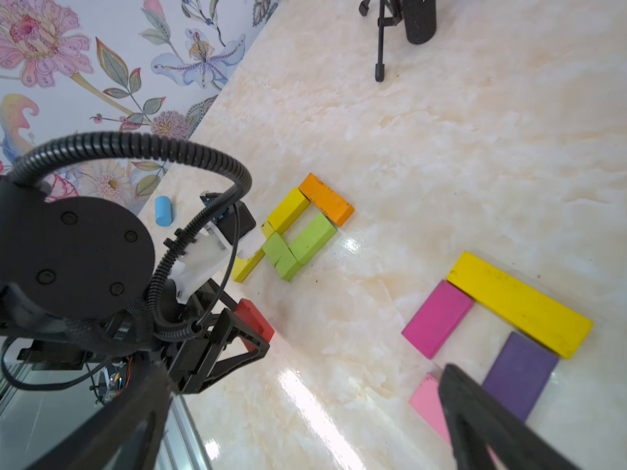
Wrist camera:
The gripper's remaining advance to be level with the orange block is 11 inches.
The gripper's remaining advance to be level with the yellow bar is 4 inches.
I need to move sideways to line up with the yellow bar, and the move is 6 inches to the right.
